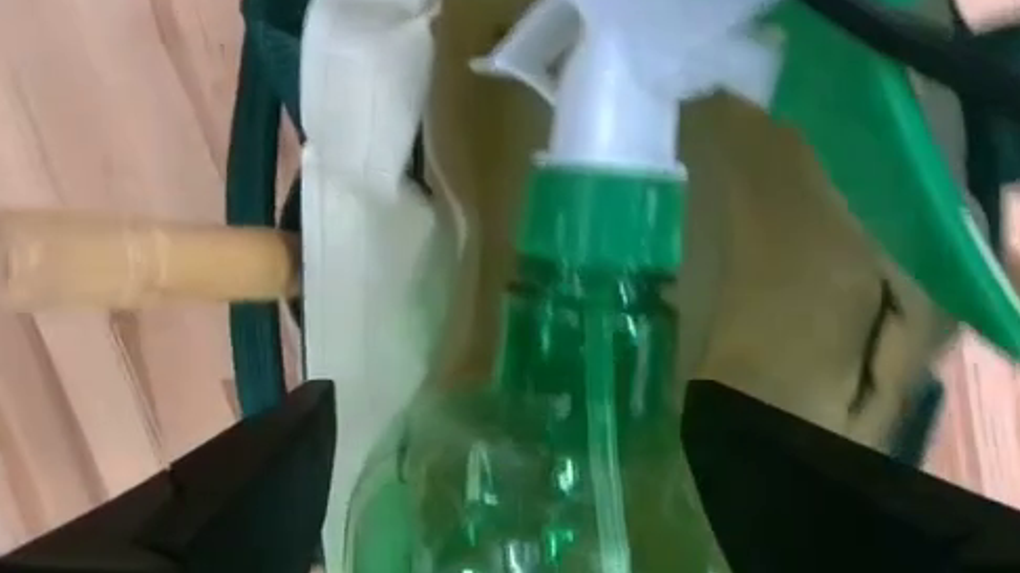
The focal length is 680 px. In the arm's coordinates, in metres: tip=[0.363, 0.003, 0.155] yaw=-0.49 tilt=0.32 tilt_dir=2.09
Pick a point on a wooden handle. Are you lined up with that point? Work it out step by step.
Wooden handle: pixel (59, 257)
Where the gripper would land: (536, 380)
Error right in the image ≈ -0.071 m
Error up in the image ≈ 0.023 m
Image right, in the arm's axes = (cos(yaw), sin(yaw)) = (cos(-0.49), sin(-0.49)) = (0.882, -0.471)
Image up, in the arm's axes = (-sin(yaw), cos(yaw)) = (0.471, 0.882)
Move = error right · image right + error up · image up = -0.071 · (0.882, -0.471) + 0.023 · (0.471, 0.882) = (-0.052, 0.054) m
Goal = tip + move = (0.363, 0.003) + (-0.052, 0.054) = (0.311, 0.057) m
Length of the move = √((-0.052)² + 0.054²) = 0.075 m
Lined up (within 0.02 m)? 0.075 ≥ 0.02, so no
